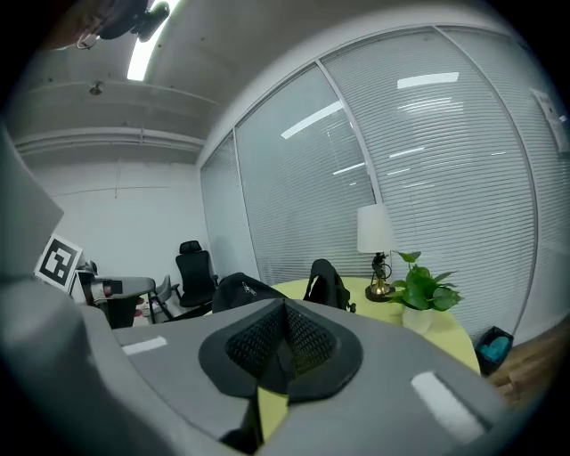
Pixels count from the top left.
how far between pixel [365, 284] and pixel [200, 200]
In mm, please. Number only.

2456

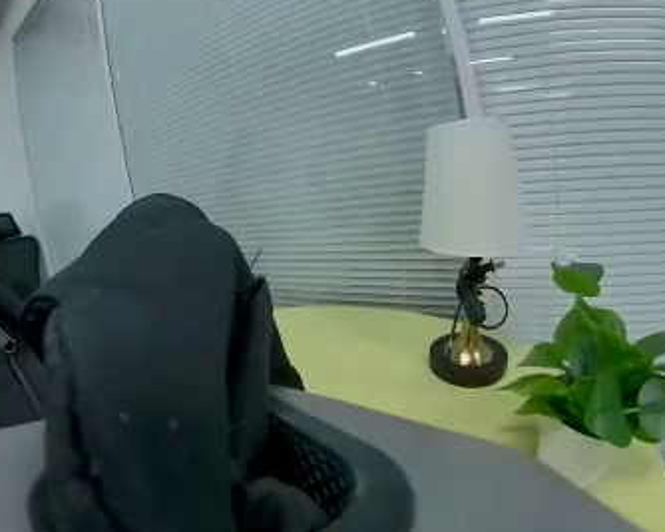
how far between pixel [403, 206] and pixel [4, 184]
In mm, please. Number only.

2204

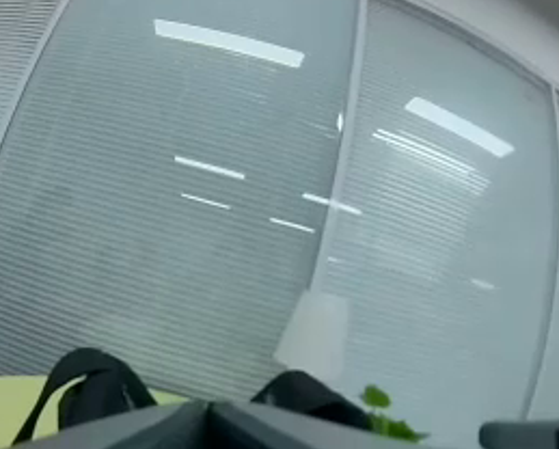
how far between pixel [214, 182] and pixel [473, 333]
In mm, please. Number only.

1070

